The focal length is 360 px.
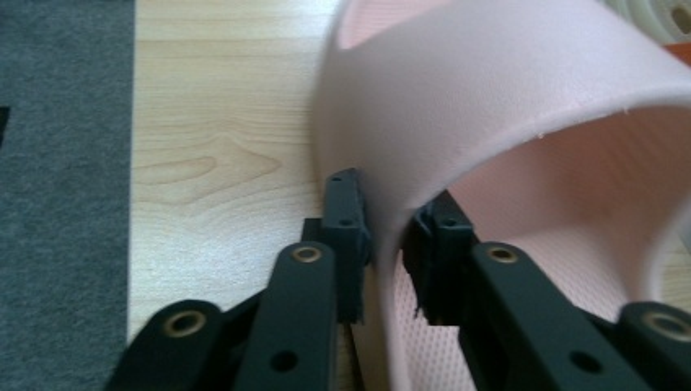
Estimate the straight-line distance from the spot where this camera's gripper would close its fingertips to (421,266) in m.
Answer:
0.032

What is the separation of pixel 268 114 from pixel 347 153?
5.9 centimetres

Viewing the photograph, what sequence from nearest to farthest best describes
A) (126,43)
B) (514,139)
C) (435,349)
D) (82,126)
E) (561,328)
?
1. (561,328)
2. (514,139)
3. (435,349)
4. (82,126)
5. (126,43)

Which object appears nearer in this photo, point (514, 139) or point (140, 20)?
point (514, 139)

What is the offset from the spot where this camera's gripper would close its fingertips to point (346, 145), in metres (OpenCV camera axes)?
(-0.010, -0.018, 0.003)

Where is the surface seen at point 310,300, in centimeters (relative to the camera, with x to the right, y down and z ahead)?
(-0.6, 1.8, 6.1)

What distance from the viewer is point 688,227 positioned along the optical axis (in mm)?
192

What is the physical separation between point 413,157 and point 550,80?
3.5 centimetres

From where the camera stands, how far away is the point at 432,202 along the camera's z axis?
8.9 centimetres

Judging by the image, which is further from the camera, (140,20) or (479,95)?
(140,20)

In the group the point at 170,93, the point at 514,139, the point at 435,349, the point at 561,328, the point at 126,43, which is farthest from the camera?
the point at 126,43

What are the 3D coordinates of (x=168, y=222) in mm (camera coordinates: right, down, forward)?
(-64, 10, 127)

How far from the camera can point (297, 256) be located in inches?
2.90

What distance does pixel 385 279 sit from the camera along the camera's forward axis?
0.092 metres

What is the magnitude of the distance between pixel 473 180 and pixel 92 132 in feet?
2.975

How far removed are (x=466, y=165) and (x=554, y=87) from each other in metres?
0.026

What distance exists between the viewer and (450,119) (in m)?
0.085

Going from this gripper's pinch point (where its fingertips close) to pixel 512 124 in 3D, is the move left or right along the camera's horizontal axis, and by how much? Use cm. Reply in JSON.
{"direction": "right", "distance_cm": 2.7}

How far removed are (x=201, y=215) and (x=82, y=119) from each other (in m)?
0.889

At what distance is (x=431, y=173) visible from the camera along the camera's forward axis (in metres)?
0.084

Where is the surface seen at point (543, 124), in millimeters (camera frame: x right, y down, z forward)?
(43, -15, 76)

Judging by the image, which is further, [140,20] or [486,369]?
[140,20]

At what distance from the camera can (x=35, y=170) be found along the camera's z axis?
74.2 centimetres

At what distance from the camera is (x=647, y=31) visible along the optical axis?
0.206 metres

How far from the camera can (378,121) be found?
9.9cm

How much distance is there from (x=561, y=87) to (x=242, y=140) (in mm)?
114

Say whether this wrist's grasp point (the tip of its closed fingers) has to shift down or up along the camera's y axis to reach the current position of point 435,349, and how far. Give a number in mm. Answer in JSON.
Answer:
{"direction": "down", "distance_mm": 50}
